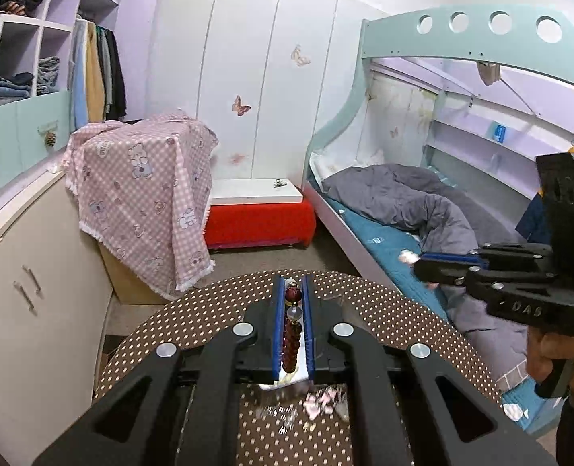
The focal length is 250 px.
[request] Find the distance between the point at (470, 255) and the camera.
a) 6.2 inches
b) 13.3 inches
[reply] a
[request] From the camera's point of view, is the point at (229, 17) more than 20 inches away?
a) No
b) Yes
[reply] b
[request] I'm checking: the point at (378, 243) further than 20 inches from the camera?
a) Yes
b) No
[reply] a
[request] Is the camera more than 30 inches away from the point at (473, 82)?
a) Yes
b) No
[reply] a
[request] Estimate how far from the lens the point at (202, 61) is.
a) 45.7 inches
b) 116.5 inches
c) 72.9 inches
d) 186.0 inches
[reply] a
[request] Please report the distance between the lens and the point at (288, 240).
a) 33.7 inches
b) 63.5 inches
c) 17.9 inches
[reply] b
